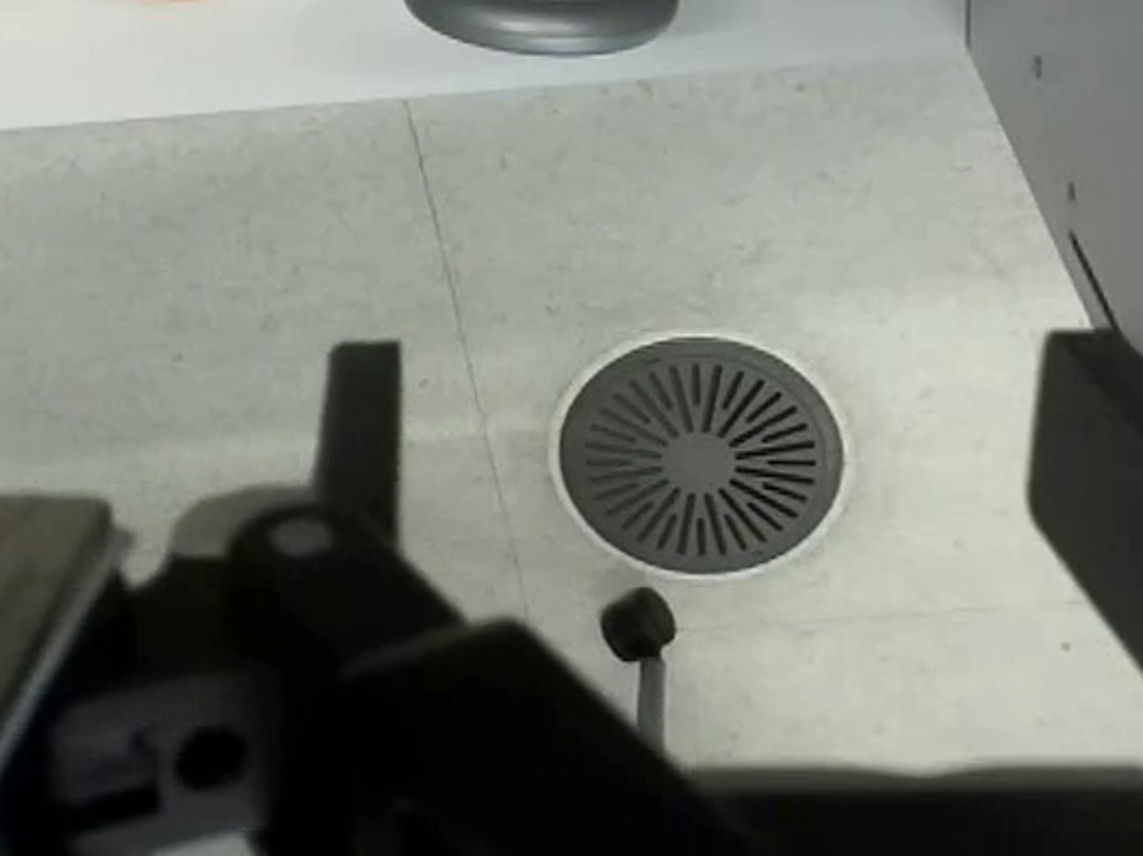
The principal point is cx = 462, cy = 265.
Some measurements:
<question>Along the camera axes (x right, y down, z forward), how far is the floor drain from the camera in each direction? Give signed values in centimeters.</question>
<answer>(20.7, 14.2, 131.9)</answer>
